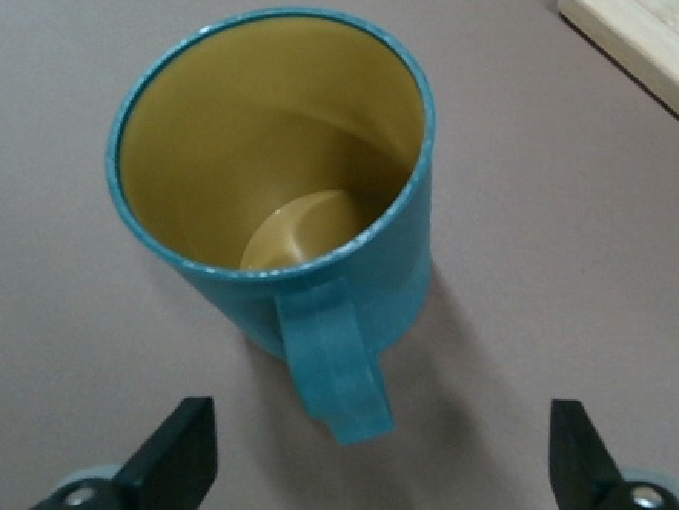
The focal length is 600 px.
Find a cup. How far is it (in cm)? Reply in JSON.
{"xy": [269, 149], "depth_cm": 21.4}
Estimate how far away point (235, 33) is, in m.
0.167
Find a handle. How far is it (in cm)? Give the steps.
Position in the image: (331, 361)
Edge pixels: (293, 378), (367, 351)
Apparent span = sqrt((367 - 293)**2 + (378 - 351)**2) = 79 px
Physical span ~ 1.8 cm
Depth = focal length * physical span / apparent span = 600 * 1.8 / 79 = 13.7 cm
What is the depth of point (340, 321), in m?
0.136
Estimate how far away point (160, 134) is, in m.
0.165
